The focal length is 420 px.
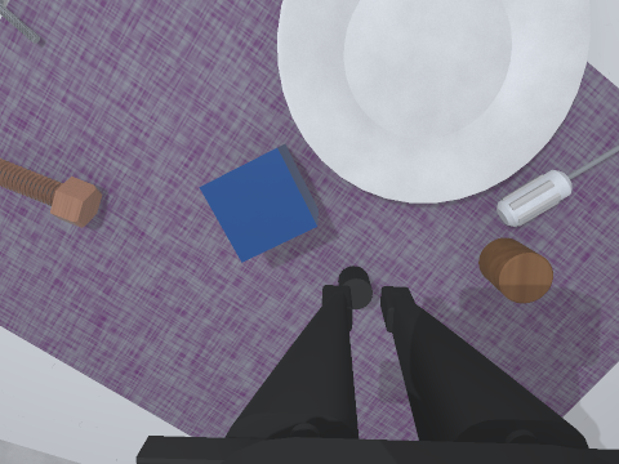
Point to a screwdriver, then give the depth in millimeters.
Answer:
[551, 187], 243 millimeters

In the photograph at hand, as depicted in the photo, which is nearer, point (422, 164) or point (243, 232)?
point (243, 232)

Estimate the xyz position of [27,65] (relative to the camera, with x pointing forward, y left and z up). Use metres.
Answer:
(0.255, 0.166, 0.099)

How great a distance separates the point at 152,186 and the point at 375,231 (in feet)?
0.47

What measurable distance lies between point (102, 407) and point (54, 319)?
74 mm

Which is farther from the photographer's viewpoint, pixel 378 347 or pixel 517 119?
pixel 378 347

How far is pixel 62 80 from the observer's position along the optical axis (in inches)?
10.08

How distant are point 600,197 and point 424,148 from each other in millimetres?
118

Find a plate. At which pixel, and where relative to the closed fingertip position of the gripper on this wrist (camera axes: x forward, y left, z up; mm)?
(430, 88), offset (87, -50, 109)

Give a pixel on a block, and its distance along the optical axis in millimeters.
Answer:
(262,204), 223 millimeters

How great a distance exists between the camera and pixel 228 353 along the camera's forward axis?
297 mm

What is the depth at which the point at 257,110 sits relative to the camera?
0.26 meters

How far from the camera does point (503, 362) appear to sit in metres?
0.29

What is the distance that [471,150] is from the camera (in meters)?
0.25

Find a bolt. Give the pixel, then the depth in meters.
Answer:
(62,197), 0.248 meters

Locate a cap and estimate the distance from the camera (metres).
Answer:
(357, 285), 0.256 metres

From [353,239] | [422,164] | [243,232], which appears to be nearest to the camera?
[243,232]

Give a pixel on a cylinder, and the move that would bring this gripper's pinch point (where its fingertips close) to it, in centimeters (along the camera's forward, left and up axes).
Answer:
(516, 270), offset (8.0, -9.8, 0.3)

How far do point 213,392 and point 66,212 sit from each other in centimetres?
15.6

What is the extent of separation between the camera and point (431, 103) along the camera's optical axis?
9.75 inches

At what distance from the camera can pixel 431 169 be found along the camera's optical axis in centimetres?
25.0

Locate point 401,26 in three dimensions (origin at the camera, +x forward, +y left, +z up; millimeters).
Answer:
(238, -53, 117)

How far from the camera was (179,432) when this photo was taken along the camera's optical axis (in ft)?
1.03
